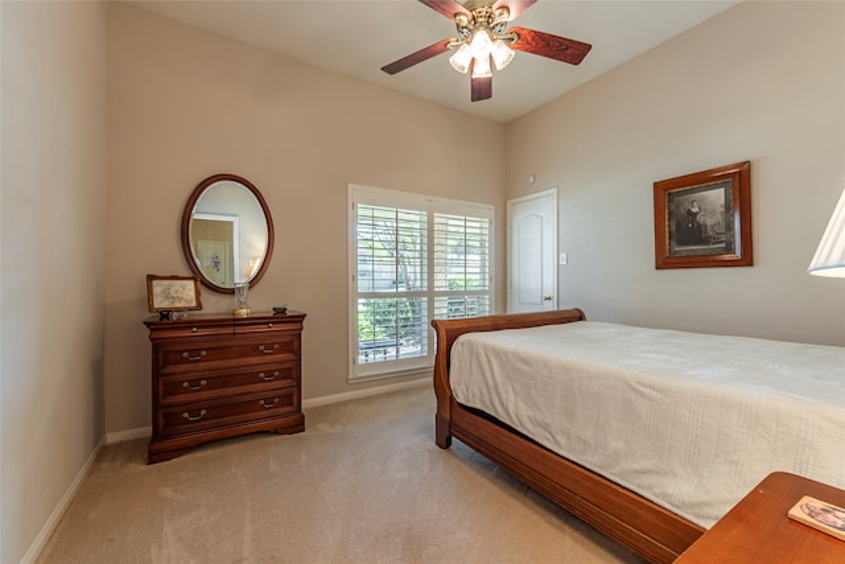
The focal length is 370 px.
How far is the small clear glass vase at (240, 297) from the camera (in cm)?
281.6
